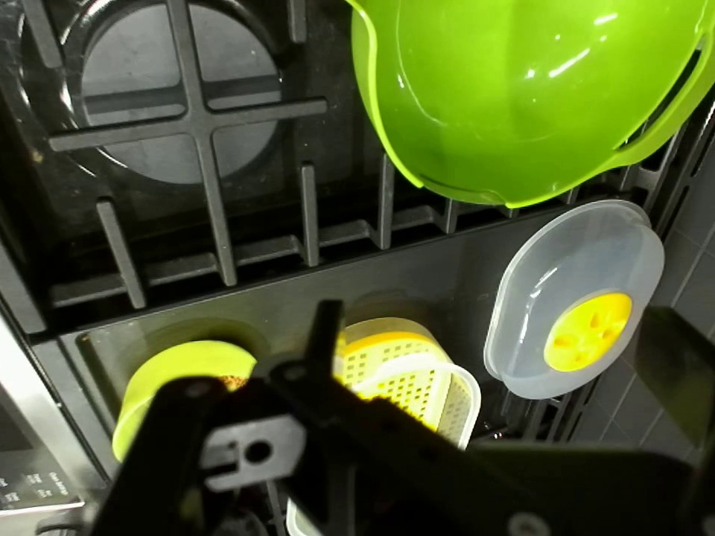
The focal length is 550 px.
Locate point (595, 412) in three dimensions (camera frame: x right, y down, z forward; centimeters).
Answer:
(32.1, 19.5, 71.7)

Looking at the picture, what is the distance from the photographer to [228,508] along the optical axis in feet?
0.364

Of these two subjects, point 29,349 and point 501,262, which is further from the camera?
point 501,262

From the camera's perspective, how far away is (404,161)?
267 mm

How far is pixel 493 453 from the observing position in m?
0.089

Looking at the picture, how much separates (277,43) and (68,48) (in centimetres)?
11.1

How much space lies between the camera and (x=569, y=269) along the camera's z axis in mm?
478

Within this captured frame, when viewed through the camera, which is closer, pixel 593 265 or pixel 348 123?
pixel 348 123

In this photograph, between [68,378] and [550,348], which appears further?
[550,348]

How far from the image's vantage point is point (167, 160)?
0.343 m

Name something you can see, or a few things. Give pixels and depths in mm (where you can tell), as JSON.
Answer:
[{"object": "large green bowl", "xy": [528, 105], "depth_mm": 334}, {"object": "small lime plastic bowl", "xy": [193, 357], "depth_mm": 406}, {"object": "translucent yellow-centred lid", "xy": [573, 293], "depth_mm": 481}, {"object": "clear oblong container", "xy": [465, 391]}]

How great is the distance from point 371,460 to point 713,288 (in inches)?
21.22

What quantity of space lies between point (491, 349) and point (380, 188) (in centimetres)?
23.3

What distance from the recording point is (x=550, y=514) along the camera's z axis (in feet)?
0.229

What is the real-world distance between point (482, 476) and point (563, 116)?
298 millimetres

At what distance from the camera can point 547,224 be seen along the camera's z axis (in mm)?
474

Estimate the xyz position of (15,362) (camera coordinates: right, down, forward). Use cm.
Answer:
(-23.9, 6.6, 40.1)

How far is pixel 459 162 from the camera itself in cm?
31.3
